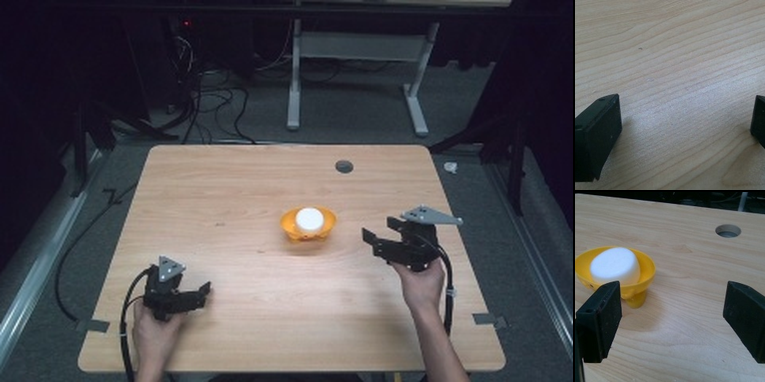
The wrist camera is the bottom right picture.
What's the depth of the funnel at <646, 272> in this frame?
24 cm
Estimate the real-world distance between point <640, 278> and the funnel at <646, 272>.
1 cm
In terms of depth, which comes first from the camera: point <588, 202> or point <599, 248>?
point <599, 248>
